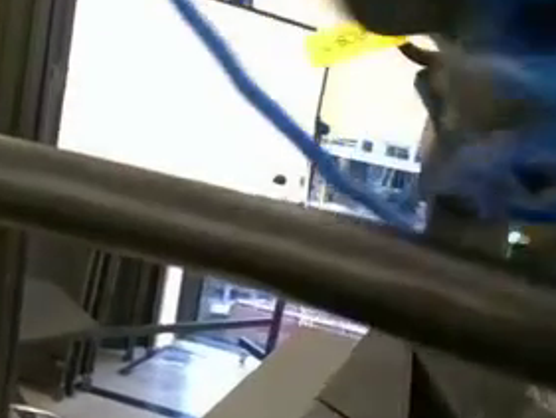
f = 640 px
Question: Is the separation between the surface at column 129, row 363 and the camera under 100 centimeters? Return a boolean.
Answer: False

Question: Is the separation between the surface at column 185, row 159 and the camera under 100 centimeters? Return a boolean.
Answer: False

Question: Is the separation between the surface at column 129, row 417 and the camera under 600 centimeters? Return a boolean.
Answer: True

Question: Is the separation between the surface at column 74, row 286 and the camera under 500 centimeters? Return a boolean.
Answer: True

Question: Is the separation between the surface at column 363, row 361 and the camera under 3.5 centimeters? Return a boolean.
Answer: False

Question: Is the separation between the surface at column 145, row 284 and the camera under 200 centimeters? Return a boolean.
Answer: False

Question: how far away is the surface at column 129, row 417 from the surface at column 185, row 159
Answer: 109 centimeters.

